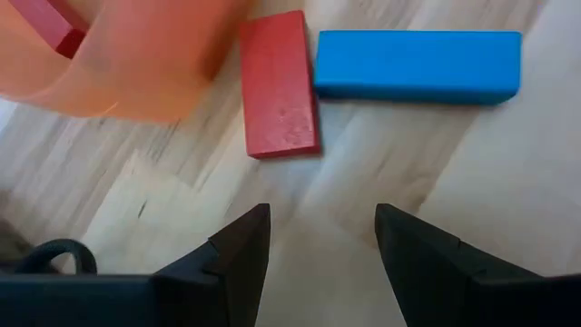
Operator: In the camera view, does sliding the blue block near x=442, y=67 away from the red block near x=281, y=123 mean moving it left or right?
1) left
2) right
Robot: 2
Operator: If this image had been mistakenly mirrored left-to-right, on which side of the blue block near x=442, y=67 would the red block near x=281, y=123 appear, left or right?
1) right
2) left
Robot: 1
